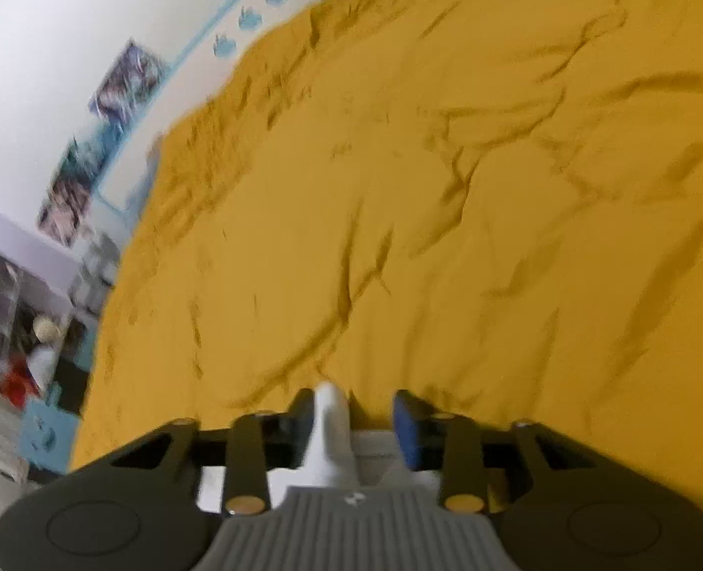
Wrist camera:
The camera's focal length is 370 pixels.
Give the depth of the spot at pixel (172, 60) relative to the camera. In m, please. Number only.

1.39

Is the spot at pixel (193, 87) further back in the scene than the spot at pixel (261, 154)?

Yes.

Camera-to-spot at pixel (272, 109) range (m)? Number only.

0.82

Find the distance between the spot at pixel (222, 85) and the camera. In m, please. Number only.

1.47

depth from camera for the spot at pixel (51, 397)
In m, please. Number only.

1.69

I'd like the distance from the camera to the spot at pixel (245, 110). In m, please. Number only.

1.06

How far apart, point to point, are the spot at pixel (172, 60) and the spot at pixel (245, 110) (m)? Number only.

0.81

